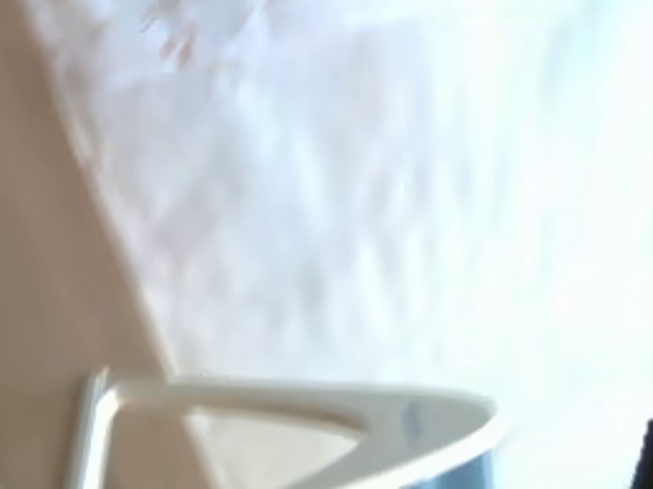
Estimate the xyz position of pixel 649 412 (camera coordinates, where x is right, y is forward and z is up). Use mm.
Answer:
(368, 1020, -190)

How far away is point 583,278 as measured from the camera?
85.4cm

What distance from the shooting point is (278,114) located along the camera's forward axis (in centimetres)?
67.0

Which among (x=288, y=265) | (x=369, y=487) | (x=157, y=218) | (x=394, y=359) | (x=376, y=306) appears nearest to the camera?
(x=369, y=487)

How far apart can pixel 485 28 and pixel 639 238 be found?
298 mm

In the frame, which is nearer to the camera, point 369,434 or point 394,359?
point 369,434

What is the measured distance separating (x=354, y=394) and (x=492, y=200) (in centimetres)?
28.9

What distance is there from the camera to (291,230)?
754 millimetres

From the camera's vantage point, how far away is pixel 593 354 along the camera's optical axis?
0.934m

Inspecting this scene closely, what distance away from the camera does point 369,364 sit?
35.11 inches

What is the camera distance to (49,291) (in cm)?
54.0

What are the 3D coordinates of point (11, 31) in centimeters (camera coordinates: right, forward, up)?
(-21.8, 53.3, 14.7)

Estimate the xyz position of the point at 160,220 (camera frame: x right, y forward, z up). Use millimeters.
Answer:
(-150, 723, 22)

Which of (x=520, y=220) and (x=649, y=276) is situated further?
(x=649, y=276)

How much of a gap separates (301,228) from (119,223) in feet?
0.540

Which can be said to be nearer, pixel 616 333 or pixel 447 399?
pixel 447 399

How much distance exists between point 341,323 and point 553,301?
216 mm

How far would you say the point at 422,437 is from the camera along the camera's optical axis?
520mm

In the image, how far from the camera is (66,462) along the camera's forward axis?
52.8cm

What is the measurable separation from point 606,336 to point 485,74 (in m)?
0.373

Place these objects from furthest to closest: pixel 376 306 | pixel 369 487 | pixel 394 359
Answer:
pixel 394 359 > pixel 376 306 > pixel 369 487

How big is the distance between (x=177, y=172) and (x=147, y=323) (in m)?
0.175

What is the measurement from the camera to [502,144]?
2.390 ft
